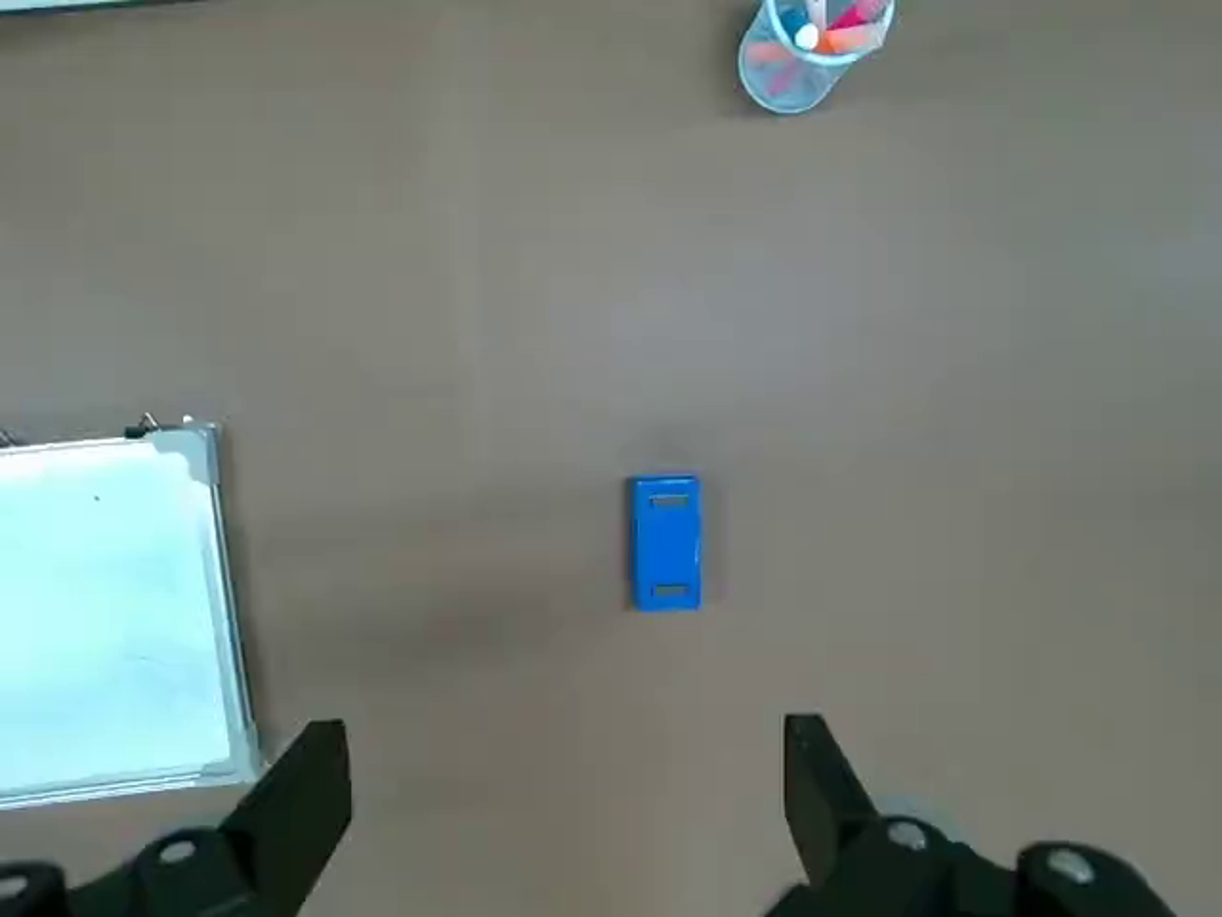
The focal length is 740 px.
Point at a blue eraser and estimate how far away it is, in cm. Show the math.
Position in the image: (663, 497)
Endpoints: (664, 474), (664, 610)
Apparent span = 610 - 474 = 136 px
Actual span: about 11.1 cm
Distance from the camera = focal length * actual span / apparent span = 740 * 11.1 / 136 = 60.4 cm
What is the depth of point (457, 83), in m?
0.58
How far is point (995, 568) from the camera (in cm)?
64.0
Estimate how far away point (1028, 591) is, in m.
0.64
